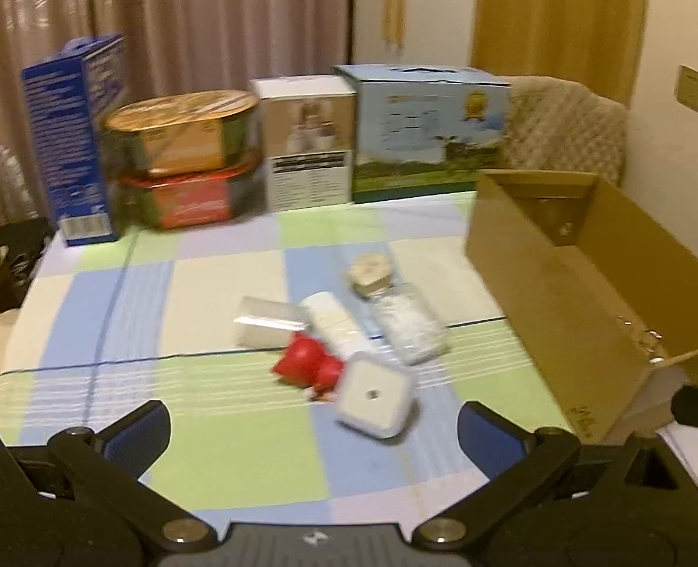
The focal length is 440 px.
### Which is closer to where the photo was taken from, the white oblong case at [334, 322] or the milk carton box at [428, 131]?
the white oblong case

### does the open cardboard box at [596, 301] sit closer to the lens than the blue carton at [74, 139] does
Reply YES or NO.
YES

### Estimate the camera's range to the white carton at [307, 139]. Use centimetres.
60 centimetres

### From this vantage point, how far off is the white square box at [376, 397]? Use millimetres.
362 millimetres

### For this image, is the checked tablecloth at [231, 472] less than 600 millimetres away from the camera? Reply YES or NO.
YES

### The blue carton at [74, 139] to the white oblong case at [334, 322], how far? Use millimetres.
409 millimetres

